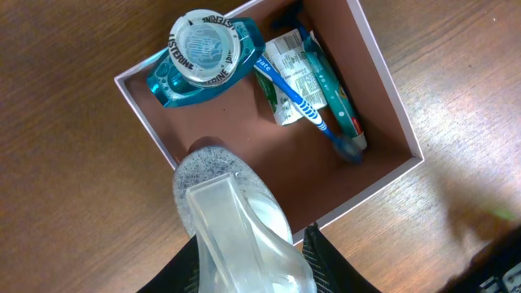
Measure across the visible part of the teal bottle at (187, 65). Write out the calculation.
Physical size ≈ 7.4 cm
Opposite edges: (152, 92), (250, 18)
Size in the image = √((250 − 152)² + (92 − 18)²) = 123 px
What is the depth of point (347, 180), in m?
0.283
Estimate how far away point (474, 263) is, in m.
0.393
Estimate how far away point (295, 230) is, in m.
0.252
